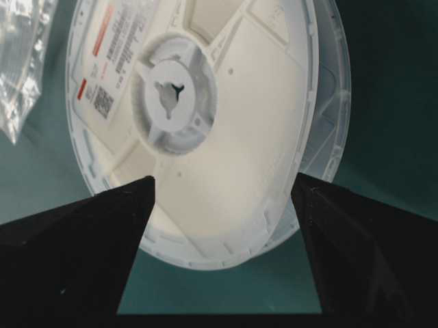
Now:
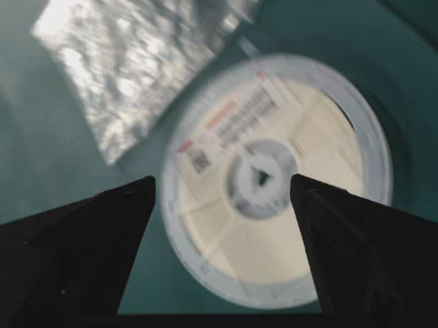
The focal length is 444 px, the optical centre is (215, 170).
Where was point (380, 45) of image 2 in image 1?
out of view
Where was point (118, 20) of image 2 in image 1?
out of view
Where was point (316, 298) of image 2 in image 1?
[285, 237]
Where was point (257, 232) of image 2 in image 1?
[191, 170]
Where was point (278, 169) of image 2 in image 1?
[185, 73]
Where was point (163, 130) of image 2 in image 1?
[56, 78]
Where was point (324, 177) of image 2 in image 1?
[245, 62]
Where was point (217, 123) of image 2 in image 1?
[101, 41]
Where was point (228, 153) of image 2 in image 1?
[126, 77]
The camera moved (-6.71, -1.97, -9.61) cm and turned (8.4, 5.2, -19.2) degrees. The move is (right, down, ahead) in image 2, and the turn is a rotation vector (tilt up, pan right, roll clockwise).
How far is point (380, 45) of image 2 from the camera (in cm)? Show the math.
Same point in image 1: out of view, so can't triangulate
Depth by eye: about 29.4 cm
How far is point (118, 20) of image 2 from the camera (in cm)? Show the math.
Same point in image 1: out of view, so can't triangulate
Depth by eye: about 42.9 cm
